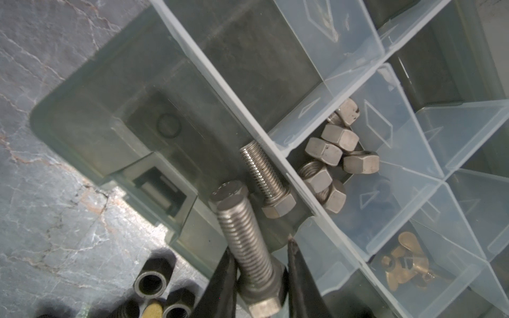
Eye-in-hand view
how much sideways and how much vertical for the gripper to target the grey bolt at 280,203 Go 10mm to the right and 9mm up.
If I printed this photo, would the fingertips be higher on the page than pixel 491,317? Yes.
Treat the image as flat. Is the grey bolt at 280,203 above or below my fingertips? The grey bolt at 280,203 appears above the fingertips in the image.
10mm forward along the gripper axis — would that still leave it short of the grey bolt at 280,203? Yes.
